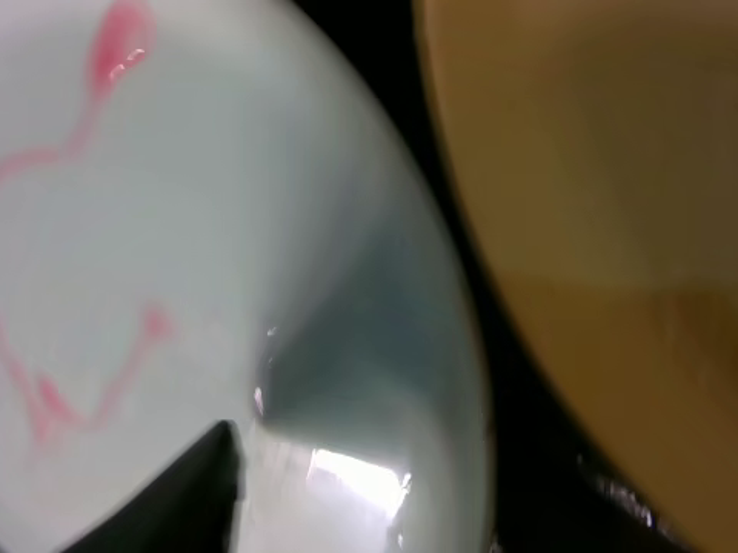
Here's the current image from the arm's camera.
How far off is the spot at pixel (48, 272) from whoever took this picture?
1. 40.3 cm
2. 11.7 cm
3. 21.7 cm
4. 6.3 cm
2.

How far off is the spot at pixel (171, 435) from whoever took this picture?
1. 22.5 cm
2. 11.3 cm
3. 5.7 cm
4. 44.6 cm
2.

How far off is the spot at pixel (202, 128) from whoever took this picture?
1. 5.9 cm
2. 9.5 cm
2.

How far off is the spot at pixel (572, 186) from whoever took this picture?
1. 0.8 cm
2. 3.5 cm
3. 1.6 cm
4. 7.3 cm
4.

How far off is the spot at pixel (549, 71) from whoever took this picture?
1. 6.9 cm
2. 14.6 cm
1.

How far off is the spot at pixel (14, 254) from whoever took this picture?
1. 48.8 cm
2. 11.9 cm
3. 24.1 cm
2.

